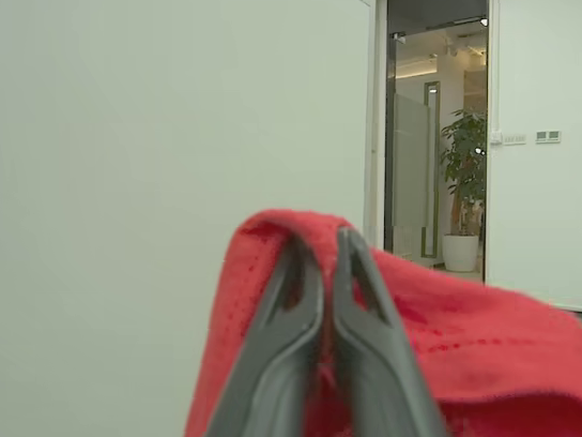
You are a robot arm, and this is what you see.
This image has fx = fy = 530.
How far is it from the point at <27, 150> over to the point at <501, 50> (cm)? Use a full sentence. The estimated distance from the point at <501, 50> to the point at <27, 150> is 356.8 cm.
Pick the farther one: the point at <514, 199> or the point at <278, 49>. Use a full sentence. Between the point at <514, 199> and the point at <278, 49>, the one lying at greater depth is the point at <514, 199>.
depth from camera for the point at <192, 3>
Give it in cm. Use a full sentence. The point at <192, 3> sits 73.0 cm from the camera.
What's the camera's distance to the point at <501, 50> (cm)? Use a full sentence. The point at <501, 50> has a depth from the camera of 350.3 cm.
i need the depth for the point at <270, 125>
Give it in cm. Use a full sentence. The camera is separated from the point at <270, 125> by 86.7 cm.
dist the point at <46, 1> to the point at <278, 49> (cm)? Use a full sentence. Measured point to point, the point at <46, 1> and the point at <278, 49> are 38.7 cm apart.
